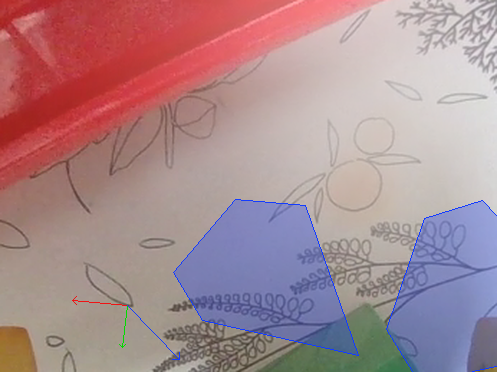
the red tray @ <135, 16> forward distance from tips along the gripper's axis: 0.011 m
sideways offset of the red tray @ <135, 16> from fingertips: 0.017 m left
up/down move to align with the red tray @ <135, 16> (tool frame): 0.053 m up
